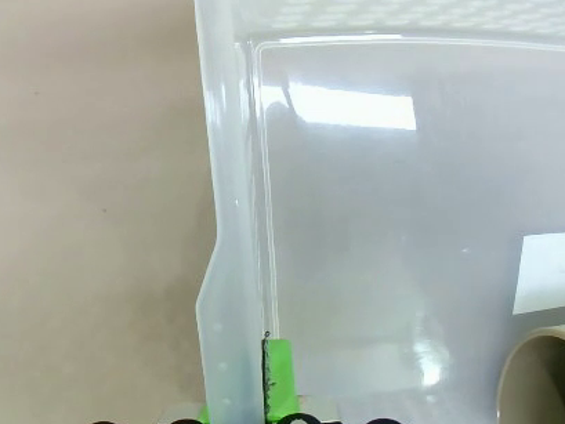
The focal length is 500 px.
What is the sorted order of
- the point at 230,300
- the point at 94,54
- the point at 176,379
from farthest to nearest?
the point at 176,379 → the point at 94,54 → the point at 230,300

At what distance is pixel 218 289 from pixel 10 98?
128mm

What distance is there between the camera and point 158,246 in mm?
190

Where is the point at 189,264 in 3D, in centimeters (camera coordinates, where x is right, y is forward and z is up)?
(-3.6, 19.2, -2.0)

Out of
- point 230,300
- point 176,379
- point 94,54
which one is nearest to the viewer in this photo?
point 230,300

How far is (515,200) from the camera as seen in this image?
0.625 ft

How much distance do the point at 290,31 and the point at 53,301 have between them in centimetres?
14.4

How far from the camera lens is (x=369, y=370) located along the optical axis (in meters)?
0.198

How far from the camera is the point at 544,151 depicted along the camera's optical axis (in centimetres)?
18.7

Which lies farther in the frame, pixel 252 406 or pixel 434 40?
pixel 434 40

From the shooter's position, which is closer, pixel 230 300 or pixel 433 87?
pixel 230 300

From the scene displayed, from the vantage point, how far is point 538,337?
6.93 inches

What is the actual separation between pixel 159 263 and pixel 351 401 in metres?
0.099

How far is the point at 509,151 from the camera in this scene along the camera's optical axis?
0.610 feet

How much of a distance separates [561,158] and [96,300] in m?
0.203

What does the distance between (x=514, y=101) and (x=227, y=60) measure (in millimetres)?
130

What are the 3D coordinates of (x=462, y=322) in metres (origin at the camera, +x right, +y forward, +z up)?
(0.075, 0.195, -0.045)

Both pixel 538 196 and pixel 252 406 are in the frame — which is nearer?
pixel 252 406

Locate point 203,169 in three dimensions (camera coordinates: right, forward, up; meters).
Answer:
(-0.029, 0.183, 0.016)

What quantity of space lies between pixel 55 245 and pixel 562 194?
0.212 m

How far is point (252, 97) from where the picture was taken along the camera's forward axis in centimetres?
17.3

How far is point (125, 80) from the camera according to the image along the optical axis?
17.4 centimetres

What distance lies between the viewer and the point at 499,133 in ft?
0.603
